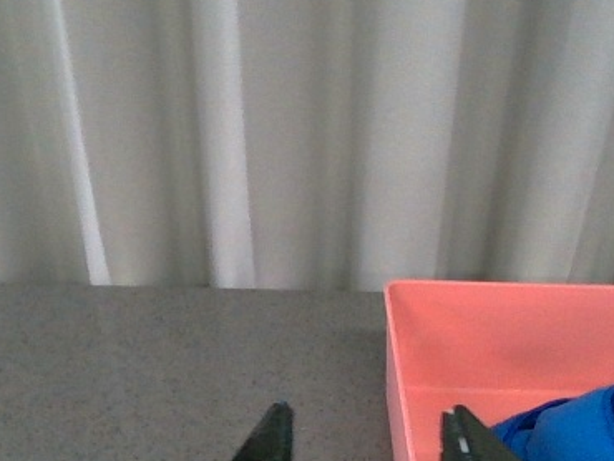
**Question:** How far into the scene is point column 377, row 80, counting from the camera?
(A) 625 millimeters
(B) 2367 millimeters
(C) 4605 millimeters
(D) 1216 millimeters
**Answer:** (A) 625 millimeters

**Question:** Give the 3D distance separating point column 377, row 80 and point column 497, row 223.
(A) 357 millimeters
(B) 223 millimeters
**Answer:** (B) 223 millimeters

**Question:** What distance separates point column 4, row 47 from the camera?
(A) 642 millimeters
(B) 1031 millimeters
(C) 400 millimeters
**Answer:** (A) 642 millimeters

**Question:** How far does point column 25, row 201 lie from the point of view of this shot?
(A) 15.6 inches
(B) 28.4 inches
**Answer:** (B) 28.4 inches

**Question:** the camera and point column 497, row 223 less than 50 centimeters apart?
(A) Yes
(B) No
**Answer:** (B) No

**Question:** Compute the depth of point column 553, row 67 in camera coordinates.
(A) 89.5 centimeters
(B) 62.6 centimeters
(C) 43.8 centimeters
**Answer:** (B) 62.6 centimeters

